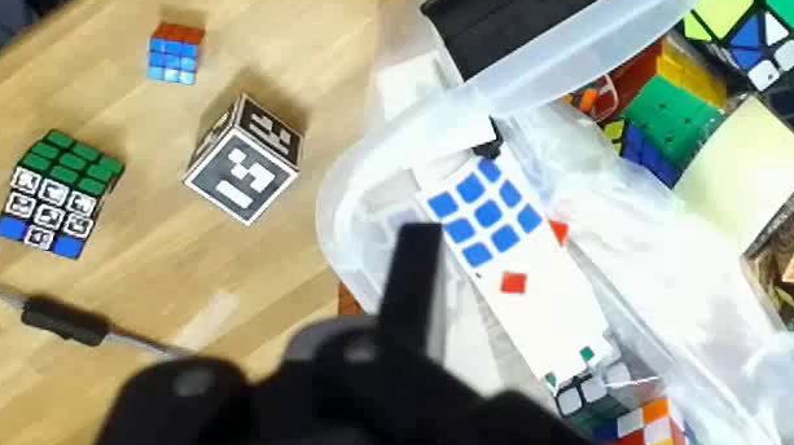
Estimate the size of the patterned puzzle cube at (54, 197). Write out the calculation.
Actual span ≈ 7.5 cm
Edge pixels: (30, 245), (82, 142)
Apparent span = √((82 - 30)² + (245 - 142)²) = 115 px
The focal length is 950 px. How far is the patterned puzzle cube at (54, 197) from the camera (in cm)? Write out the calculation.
Distance = focal length × actual span / apparent span = 950 × 7.5 / 115 = 62.0 cm
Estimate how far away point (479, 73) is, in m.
0.432
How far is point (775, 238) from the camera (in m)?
0.593
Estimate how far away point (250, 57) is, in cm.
65.7
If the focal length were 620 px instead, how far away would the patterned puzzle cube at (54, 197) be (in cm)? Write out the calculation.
Distance = focal length × actual span / apparent span = 620 × 7.5 / 115 = 40.4 cm
